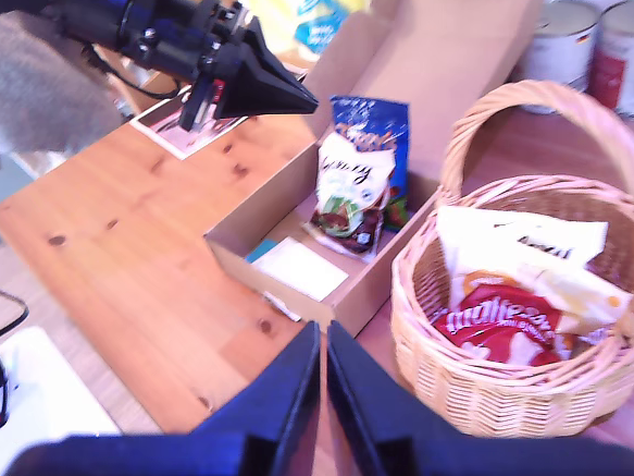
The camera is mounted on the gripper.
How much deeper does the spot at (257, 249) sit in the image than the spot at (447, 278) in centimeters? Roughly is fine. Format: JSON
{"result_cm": 18}

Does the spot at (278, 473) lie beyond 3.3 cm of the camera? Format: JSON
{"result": true}

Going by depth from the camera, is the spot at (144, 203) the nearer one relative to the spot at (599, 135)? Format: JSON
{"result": false}

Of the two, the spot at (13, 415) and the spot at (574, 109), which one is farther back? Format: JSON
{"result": "spot at (13, 415)"}

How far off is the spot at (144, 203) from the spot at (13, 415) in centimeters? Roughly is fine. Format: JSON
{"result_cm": 34}

